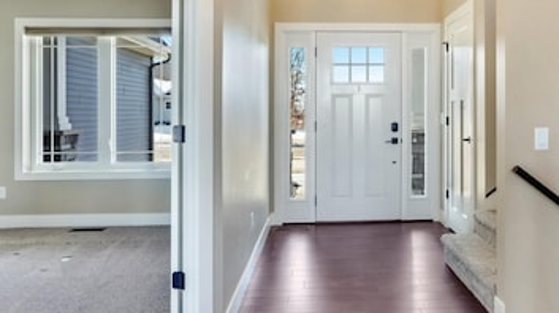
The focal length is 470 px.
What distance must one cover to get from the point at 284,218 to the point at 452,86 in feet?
7.63

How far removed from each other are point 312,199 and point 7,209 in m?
3.22

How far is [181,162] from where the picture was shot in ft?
8.17

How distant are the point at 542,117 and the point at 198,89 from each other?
6.20ft

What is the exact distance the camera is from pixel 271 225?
5229 mm

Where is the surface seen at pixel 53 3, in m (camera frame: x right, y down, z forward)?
(-2.34, -1.62, 5.20)

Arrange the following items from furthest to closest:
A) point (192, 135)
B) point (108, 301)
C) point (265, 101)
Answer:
point (265, 101) → point (108, 301) → point (192, 135)

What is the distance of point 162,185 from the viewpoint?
17.4ft

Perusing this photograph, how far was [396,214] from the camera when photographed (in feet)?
17.2

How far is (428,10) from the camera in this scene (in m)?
4.98

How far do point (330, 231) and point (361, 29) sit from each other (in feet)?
7.31

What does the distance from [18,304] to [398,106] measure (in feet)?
12.5

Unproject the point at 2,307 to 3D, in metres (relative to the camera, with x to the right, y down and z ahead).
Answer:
(-1.69, 0.93, 3.23)

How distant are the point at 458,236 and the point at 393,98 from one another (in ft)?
6.43

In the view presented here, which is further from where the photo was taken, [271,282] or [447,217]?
[447,217]

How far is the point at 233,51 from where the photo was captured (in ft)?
9.56

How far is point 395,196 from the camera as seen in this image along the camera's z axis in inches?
206

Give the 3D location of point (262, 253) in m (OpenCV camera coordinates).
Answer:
(-0.13, 0.84, 4.22)

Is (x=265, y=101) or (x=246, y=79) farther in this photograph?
(x=265, y=101)

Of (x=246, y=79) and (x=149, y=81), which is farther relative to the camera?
(x=149, y=81)

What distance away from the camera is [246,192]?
3.54 metres

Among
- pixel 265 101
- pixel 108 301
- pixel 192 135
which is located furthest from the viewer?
pixel 265 101

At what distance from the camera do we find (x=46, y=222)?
5405 mm
